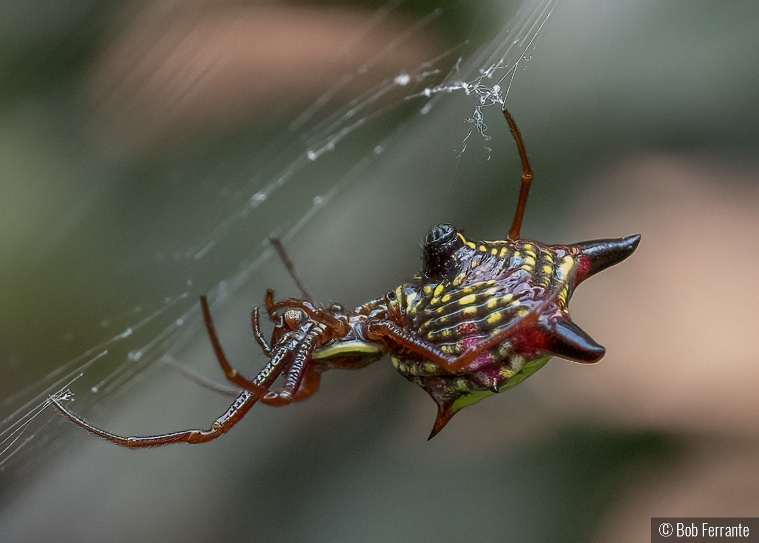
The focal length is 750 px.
From the camera, how far is the spiny orb weaver spider at (423, 324)?
(1) 1.9 cm
(2) 3.6 cm

(1)

Say the depth of pixel (512, 340).
(1) 1.8 cm
(2) 2.8 cm
(3) 4.4 cm

(1)

Could you check if pixel (74, 350) is closer to the camera than 5 cm?
(1) Yes
(2) No

(1)

Range to pixel (468, 284)? [cm]

1.9 cm

